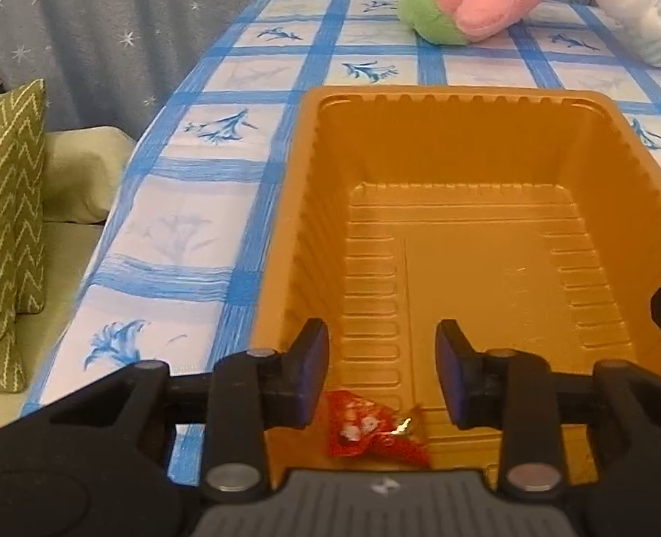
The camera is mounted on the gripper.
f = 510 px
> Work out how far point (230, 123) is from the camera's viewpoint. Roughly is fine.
17 in.
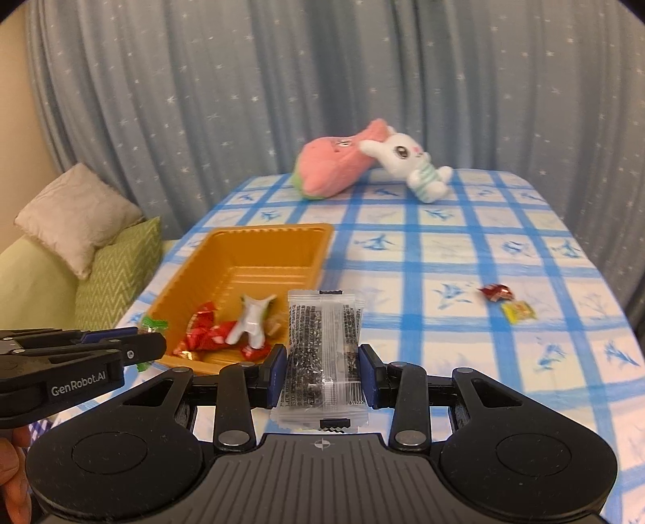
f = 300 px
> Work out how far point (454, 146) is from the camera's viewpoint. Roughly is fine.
28 in.
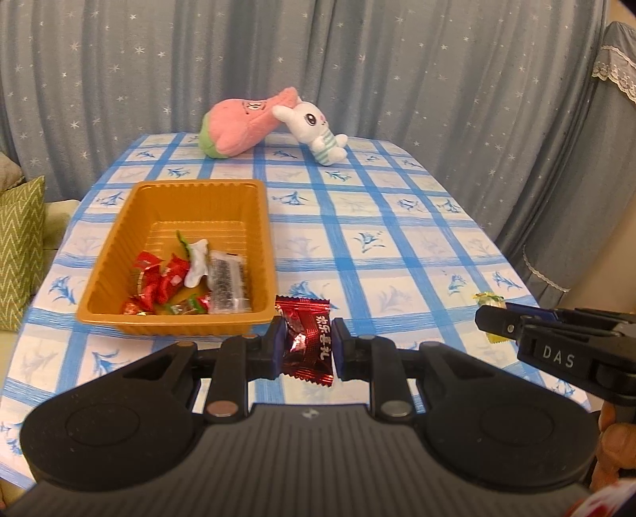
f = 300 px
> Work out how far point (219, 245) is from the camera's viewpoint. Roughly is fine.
17 in.
